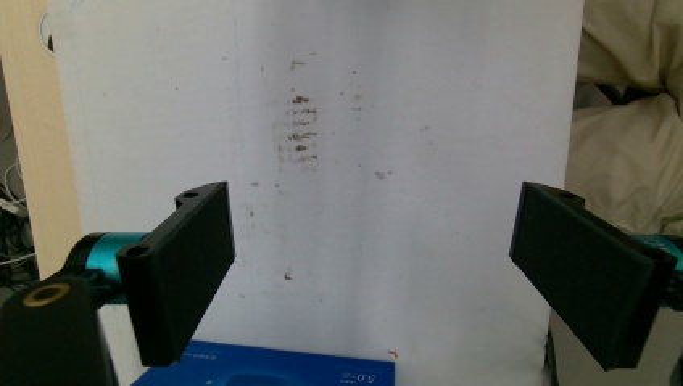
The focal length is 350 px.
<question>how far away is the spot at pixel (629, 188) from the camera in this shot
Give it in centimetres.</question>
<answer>About 39.1 cm</answer>
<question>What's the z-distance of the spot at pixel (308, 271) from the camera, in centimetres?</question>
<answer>About 36.1 cm</answer>
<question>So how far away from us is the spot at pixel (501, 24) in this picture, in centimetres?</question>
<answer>About 29.3 cm</answer>
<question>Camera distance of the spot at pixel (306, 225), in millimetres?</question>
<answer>About 352 mm</answer>
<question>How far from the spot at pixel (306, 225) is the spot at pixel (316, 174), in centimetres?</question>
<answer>About 5.3 cm</answer>
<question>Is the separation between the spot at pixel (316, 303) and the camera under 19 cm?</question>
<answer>No</answer>
